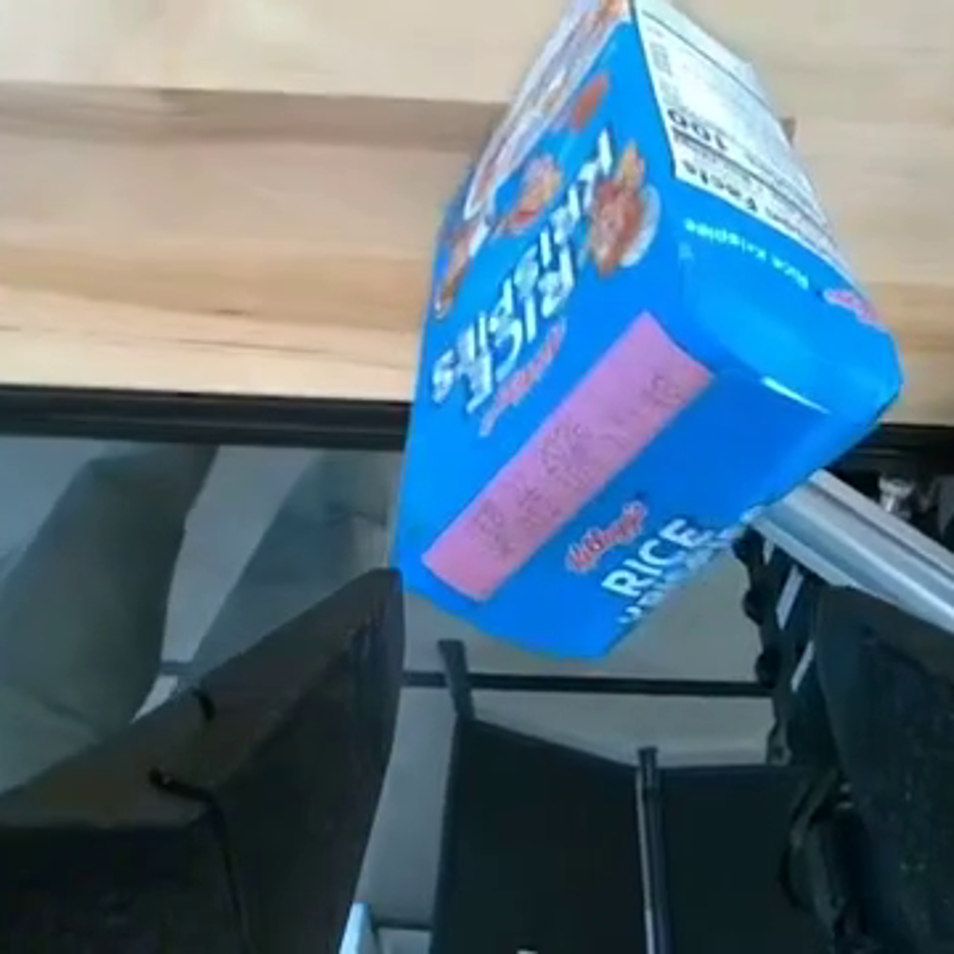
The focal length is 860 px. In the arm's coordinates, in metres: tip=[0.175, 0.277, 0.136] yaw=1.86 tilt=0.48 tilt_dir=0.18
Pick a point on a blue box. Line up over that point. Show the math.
Blue box: pixel (637, 332)
Spot straight below the gripper: (617, 510)
Error right in the picture ≈ 0.001 m
Error up in the picture ≈ 0.027 m
Picture right, in the arm's axes = (cos(yaw), sin(yaw)) = (cos(1.86), sin(1.86)) = (-0.285, 0.958)
Picture up, in the arm's axes = (-sin(yaw), cos(yaw)) = (-0.958, -0.285)
Move = error right · picture right + error up · picture up = 0.001 · (-0.285, 0.958) + 0.027 · (-0.958, -0.285) = (-0.026, -0.007) m
New position = tip + move = (0.175, 0.277) + (-0.026, -0.007) = (0.149, 0.270) m
Length of the move = √((-0.026)² + (-0.007)²) = 0.027 m
Lined up to begin with (within 0.02 m)? 0.027 ≥ 0.02, so no
